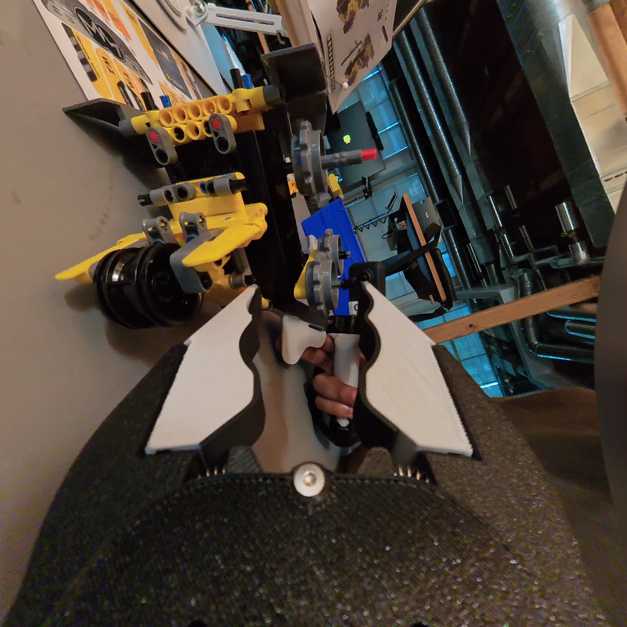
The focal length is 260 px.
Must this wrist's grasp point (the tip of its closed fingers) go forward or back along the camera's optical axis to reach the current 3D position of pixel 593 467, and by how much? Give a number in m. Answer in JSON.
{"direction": "forward", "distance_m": 0.067}

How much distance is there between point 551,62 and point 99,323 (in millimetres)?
3303

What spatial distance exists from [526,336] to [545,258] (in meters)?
1.056

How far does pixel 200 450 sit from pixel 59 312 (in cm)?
8.6

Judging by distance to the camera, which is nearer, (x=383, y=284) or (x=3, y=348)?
(x=3, y=348)

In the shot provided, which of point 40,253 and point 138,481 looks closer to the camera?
point 138,481

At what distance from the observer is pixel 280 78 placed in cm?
13.1

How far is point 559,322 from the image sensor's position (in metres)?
3.170

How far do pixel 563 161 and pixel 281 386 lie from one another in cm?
318.2

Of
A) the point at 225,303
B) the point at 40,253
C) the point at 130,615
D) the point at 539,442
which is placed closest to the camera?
the point at 130,615

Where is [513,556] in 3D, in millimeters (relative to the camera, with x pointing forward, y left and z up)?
(43, -32, -39)

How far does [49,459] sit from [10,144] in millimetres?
120

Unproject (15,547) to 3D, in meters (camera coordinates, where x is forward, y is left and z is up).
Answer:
(0.071, 0.080, -0.063)

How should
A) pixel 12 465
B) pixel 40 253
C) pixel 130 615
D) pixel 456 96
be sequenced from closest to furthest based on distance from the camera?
pixel 130 615 → pixel 12 465 → pixel 40 253 → pixel 456 96

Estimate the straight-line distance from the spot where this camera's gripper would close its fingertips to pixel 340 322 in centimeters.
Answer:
14.1

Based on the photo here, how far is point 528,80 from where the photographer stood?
7.369 ft

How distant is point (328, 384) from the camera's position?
264 millimetres

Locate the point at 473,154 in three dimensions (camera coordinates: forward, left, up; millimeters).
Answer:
(4165, -2531, 2515)

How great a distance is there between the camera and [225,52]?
19.32 inches

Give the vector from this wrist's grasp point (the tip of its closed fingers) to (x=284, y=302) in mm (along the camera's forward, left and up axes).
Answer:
(48, 22, -6)

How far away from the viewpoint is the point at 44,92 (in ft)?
0.409

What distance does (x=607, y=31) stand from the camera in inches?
90.47

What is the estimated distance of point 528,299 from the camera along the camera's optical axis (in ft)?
8.500

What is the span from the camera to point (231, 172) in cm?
13.8

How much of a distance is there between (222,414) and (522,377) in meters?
5.784

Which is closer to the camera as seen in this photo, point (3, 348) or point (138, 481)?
point (138, 481)

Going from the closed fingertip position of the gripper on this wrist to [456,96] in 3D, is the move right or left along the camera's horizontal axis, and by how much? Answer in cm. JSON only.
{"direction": "right", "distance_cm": 218.6}
